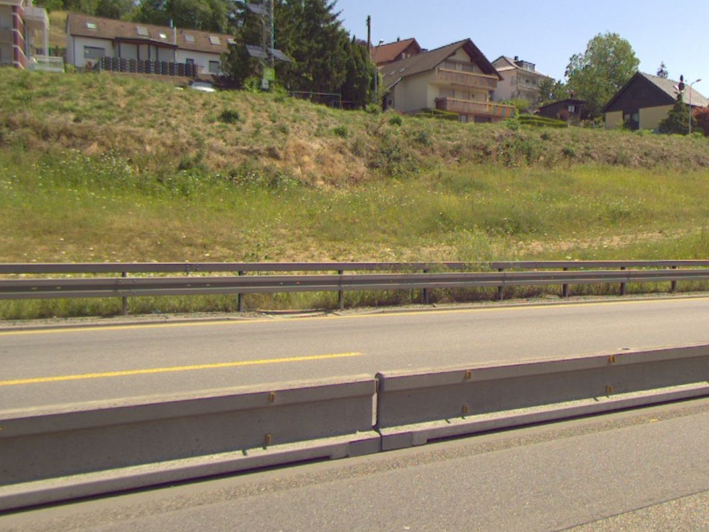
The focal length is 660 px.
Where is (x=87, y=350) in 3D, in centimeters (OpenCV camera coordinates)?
(-315, 96, 838)

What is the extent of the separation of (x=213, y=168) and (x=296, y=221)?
24.4ft

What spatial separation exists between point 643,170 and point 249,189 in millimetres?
32883

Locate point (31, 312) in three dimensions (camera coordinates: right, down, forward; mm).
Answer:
(-5172, 698, 11471)

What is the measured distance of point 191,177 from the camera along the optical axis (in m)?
30.2

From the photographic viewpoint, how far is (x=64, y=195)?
2625cm

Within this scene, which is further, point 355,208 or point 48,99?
point 48,99

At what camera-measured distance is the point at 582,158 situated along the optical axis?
4851 centimetres

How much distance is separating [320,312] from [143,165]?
21.1m

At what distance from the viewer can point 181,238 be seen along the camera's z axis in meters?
22.1

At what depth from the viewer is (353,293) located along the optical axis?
46.0ft

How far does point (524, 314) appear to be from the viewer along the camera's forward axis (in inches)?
468

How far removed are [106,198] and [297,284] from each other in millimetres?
17368

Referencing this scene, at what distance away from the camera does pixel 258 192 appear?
30.1m

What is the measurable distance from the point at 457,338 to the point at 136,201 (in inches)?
771

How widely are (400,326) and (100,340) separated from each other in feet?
13.6

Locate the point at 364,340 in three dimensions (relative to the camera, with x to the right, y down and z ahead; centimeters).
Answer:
(15, 96, 896)

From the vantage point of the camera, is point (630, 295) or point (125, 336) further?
point (630, 295)

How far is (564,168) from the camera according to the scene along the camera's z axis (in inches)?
1752

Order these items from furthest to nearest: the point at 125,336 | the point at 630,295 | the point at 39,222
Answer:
the point at 39,222 → the point at 630,295 → the point at 125,336

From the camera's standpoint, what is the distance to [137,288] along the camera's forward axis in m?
11.7

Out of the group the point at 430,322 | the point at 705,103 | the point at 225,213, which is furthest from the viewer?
the point at 705,103

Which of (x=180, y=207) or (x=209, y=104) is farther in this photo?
(x=209, y=104)
